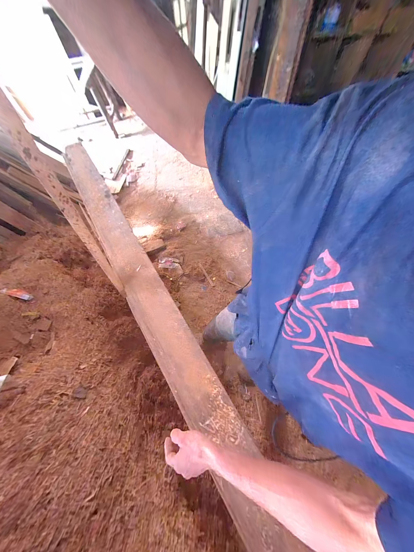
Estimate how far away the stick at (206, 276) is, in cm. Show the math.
Edges: (198, 264), (214, 286)
Physical span ~ 23.2 cm
Span in pixels = sqrt((214 - 198)**2 + (286 - 264)**2) = 27 px
Focal length ~ 190 px
Distance from the camera = focal length * physical span / span in pixels = 190 * 23.2 / 27 = 163.3 cm
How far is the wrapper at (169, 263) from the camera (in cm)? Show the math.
Edges: (158, 262), (179, 263)
Physical span ~ 18.4 cm
Span in pixels = sqrt((179 - 158)**2 + (263 - 262)**2) = 21 px
Distance from the camera = focal length * physical span / span in pixels = 190 * 18.4 / 21 = 166.5 cm
